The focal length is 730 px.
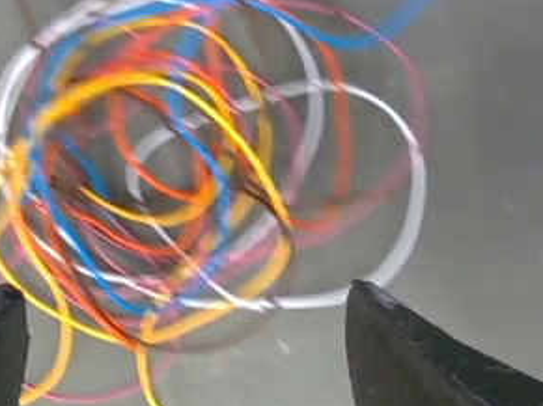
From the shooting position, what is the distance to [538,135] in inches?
10.74

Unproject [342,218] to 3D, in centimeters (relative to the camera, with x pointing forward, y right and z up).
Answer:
(27.2, 2.5, -0.6)

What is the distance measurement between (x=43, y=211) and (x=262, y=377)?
4.08 inches

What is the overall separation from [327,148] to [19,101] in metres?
0.112

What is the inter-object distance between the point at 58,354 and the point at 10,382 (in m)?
0.149

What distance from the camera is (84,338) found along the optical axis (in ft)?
0.890

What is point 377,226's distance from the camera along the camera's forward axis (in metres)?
0.273

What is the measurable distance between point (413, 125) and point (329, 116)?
0.099 feet

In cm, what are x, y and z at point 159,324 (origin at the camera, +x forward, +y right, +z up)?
(27.2, -4.2, -4.6)

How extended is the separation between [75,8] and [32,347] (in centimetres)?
12.8

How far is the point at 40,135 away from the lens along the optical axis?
0.256 m

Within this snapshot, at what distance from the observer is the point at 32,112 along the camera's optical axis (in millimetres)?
254

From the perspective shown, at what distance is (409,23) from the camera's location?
0.860ft

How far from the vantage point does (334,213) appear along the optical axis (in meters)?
0.271

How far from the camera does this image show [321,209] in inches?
10.65

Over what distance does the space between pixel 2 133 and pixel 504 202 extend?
0.184 metres

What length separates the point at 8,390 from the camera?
4.98 inches

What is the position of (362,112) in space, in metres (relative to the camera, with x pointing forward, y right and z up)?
(0.266, 0.032, 0.032)
